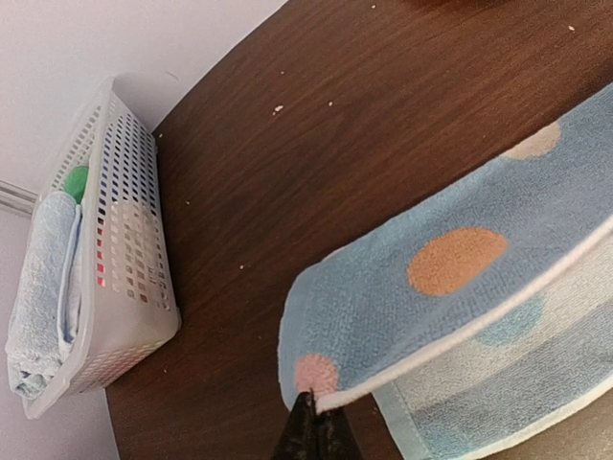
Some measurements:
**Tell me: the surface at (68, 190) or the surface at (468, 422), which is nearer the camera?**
The surface at (468, 422).

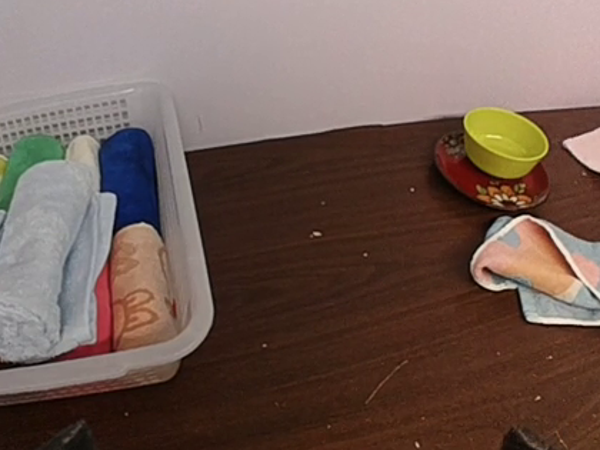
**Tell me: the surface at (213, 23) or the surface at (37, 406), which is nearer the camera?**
The surface at (37, 406).

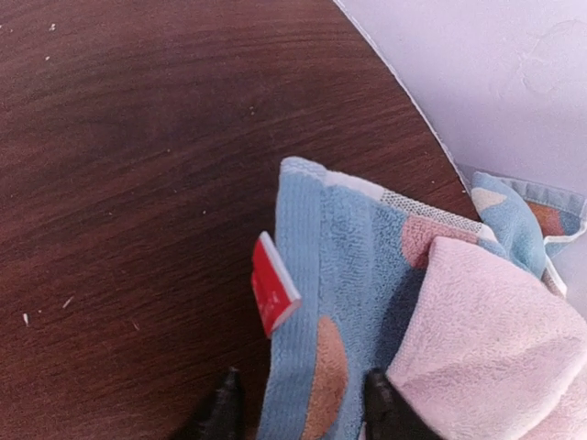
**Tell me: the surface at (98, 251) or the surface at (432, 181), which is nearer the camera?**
The surface at (98, 251).

